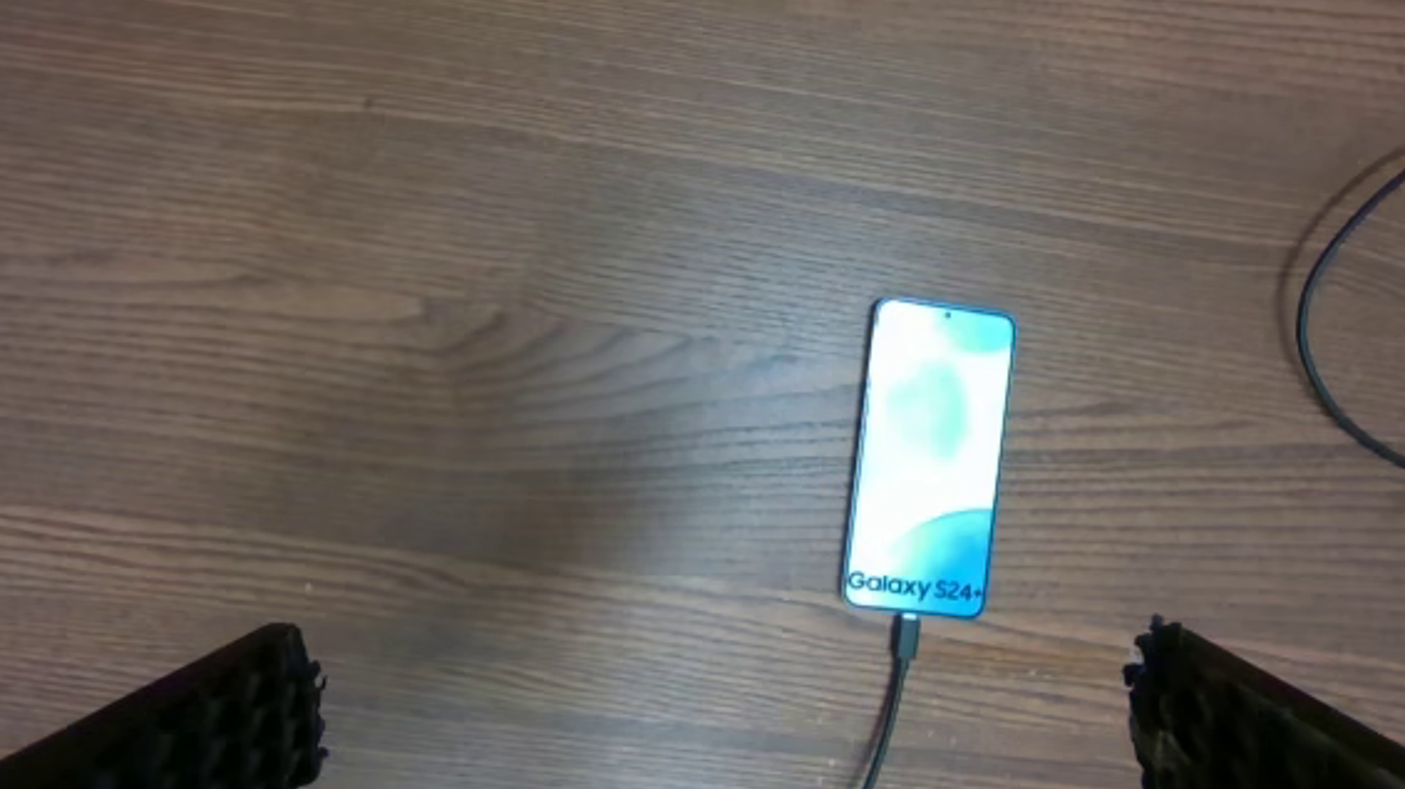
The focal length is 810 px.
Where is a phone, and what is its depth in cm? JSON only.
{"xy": [937, 390], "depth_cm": 41.2}
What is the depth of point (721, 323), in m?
0.409
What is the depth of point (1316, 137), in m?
0.447
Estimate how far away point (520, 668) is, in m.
0.395
